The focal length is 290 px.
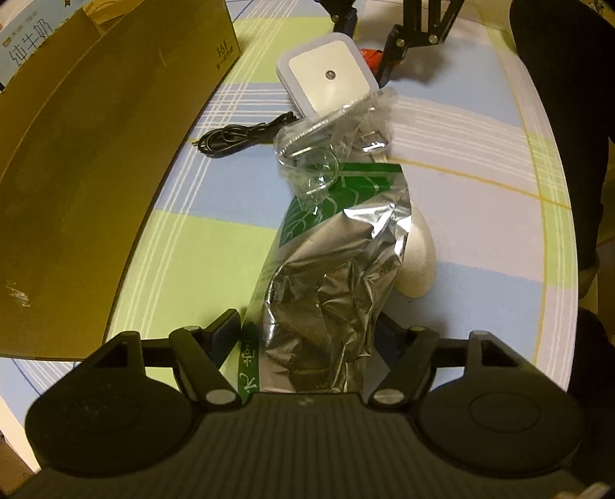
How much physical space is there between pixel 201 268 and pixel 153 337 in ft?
0.205

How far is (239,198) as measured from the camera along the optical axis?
201 millimetres

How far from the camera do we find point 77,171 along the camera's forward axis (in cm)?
12.5

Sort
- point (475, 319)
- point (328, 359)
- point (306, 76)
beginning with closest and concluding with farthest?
point (328, 359)
point (475, 319)
point (306, 76)

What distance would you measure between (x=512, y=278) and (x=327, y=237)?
137 millimetres

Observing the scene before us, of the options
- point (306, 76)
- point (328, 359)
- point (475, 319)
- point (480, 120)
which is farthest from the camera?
point (480, 120)

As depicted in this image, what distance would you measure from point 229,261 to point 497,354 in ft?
0.532

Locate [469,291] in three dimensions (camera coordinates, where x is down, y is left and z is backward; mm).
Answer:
(29, -105, -161)

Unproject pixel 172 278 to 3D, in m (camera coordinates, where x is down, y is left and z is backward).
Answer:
(0.023, 0.095, -0.187)

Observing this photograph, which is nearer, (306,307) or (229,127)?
(306,307)

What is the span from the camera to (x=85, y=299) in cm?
15.2

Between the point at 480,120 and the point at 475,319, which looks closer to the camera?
the point at 475,319

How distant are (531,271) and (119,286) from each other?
310mm

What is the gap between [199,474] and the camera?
0.036m

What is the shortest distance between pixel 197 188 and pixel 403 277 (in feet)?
0.532

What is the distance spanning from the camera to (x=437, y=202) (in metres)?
0.182

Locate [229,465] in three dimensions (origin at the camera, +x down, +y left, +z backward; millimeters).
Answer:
(40, 14, -40)

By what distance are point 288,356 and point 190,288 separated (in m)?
0.103

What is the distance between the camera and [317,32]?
0.853ft

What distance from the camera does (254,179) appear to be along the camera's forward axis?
204 millimetres

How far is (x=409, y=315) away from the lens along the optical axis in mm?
162

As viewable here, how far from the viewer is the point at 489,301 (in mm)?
157

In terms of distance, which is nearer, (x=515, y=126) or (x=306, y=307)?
(x=306, y=307)
